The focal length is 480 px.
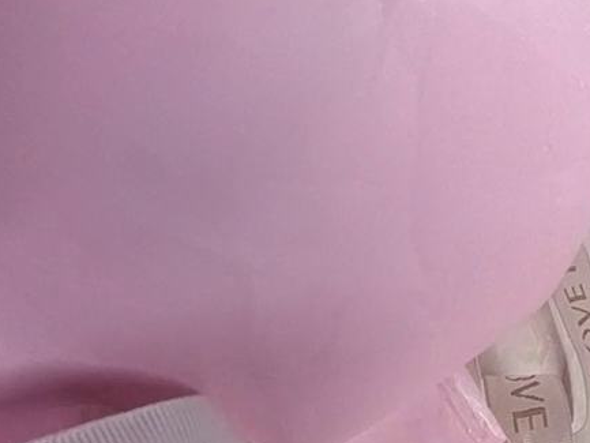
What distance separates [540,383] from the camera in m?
0.171

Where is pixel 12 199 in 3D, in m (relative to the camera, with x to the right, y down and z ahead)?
(-0.057, -0.005, 0.087)

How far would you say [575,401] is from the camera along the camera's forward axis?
0.599 ft

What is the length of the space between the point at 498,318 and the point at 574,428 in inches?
3.00

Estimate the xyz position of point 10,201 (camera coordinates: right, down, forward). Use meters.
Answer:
(-0.058, -0.005, 0.087)

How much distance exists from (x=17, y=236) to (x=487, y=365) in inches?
6.00

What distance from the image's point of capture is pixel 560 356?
183 mm

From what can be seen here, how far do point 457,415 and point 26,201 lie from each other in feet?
0.458

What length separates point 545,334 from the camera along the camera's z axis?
180 millimetres

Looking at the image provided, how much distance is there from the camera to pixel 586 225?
0.721ft

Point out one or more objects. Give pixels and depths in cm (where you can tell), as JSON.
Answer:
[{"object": "ribbon", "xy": [537, 421], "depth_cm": 16.6}, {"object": "paper", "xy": [228, 132]}]

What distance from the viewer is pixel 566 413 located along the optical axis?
177 millimetres

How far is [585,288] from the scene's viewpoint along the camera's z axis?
20.8 cm

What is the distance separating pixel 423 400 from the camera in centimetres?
13.9
